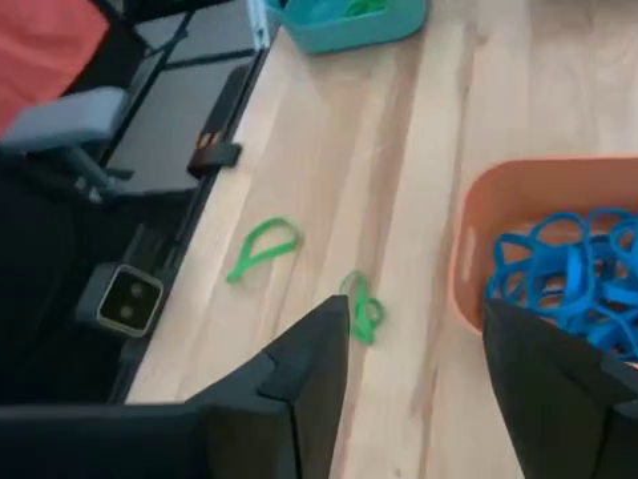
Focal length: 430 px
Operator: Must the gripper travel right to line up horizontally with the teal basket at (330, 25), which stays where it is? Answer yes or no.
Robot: no
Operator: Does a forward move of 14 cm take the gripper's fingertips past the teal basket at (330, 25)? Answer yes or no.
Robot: no
